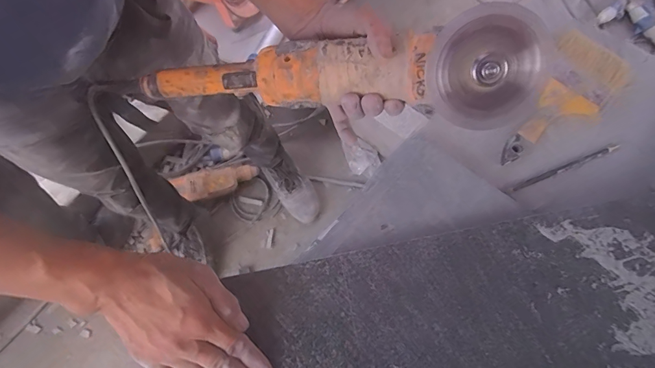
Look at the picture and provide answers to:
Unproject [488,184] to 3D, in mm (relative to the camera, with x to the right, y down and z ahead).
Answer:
(199, 1, 470)

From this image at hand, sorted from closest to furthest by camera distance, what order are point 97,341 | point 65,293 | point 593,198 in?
1. point 65,293
2. point 593,198
3. point 97,341

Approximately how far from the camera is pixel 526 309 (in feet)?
1.304

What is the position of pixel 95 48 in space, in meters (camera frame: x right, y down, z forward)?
(-0.214, -0.125, 0.350)

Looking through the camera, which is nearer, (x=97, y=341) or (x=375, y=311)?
(x=375, y=311)

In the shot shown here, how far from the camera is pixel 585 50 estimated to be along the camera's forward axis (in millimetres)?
542

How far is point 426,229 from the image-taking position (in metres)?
0.450

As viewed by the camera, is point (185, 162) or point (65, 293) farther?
point (185, 162)

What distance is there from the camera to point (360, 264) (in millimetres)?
418

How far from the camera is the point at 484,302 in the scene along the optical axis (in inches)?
15.85

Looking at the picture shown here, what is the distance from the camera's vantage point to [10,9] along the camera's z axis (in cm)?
23.3

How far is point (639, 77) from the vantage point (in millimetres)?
529

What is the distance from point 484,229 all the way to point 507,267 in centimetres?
4.6

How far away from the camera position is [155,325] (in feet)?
1.109

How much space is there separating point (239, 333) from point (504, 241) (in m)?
0.300

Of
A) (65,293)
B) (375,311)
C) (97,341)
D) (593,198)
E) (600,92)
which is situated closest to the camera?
(65,293)

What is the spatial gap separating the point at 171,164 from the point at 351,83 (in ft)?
3.660

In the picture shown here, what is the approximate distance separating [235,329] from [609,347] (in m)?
0.374

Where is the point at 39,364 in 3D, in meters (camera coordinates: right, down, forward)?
(-0.864, 0.542, 1.139)

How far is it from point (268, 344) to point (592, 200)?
0.404 meters

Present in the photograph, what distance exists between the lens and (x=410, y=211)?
46.1 centimetres

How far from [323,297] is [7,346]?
1.282 meters

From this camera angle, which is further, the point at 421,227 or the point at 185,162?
the point at 185,162
